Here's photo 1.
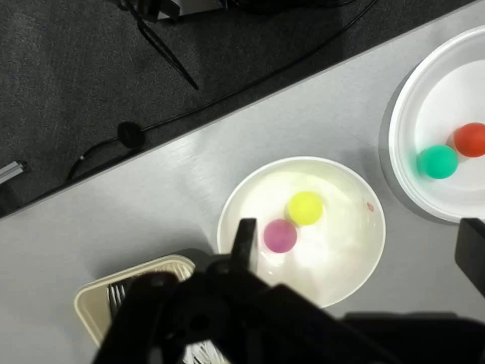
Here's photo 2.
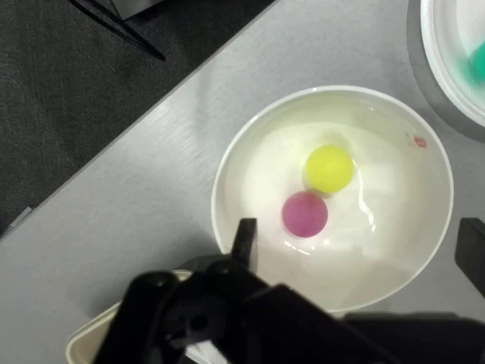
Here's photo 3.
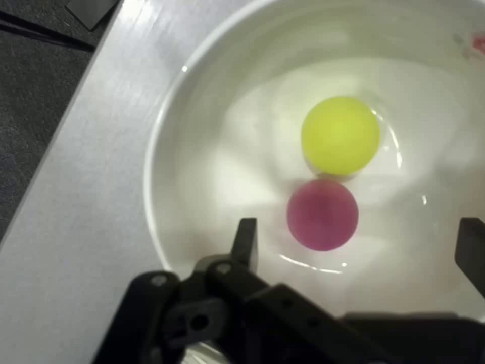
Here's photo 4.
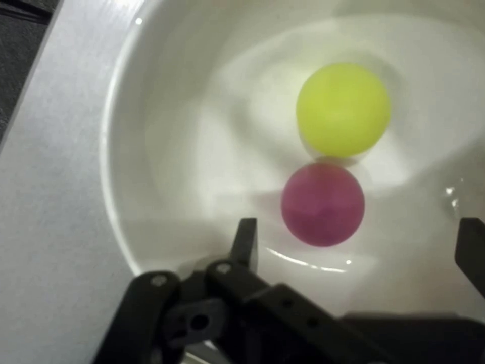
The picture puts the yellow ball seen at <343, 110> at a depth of 14.3cm.
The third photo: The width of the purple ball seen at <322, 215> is 3.9cm.
